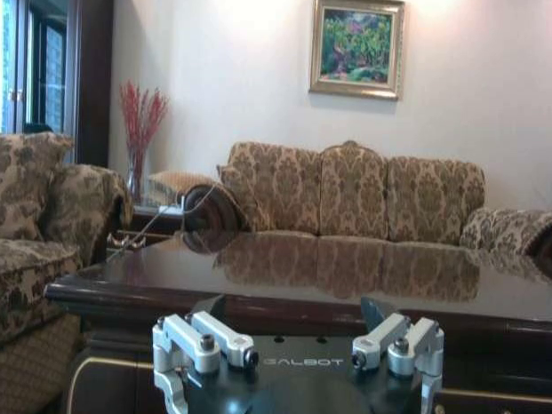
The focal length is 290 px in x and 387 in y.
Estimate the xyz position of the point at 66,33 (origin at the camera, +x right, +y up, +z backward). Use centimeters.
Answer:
(-163.6, 101.6, -225.2)

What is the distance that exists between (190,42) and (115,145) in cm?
98.1

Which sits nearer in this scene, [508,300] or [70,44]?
[508,300]

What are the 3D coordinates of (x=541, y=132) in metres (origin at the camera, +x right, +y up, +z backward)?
(2.346, 0.490, -2.495)

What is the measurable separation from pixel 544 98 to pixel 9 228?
3.691 metres

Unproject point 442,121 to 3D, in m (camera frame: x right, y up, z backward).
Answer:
(1.476, 0.572, -2.525)

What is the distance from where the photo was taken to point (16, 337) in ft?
2.697

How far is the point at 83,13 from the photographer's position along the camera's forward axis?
220.9 cm

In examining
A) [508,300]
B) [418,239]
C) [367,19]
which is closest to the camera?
[508,300]

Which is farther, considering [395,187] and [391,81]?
[391,81]

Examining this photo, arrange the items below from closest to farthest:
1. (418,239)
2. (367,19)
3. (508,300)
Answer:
(508,300) < (418,239) < (367,19)

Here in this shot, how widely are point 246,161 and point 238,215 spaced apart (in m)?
0.615

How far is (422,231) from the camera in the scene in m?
2.166

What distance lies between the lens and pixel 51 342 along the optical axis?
37.98 inches

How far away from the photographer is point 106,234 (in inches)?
45.56

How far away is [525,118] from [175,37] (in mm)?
3165

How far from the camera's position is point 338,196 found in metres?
2.245

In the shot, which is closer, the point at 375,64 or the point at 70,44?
the point at 70,44

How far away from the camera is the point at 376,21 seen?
2.514 m

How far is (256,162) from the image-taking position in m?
2.282

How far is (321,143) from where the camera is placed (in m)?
2.553

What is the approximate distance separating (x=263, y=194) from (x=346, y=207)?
2.114ft

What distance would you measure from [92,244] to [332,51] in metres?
2.188
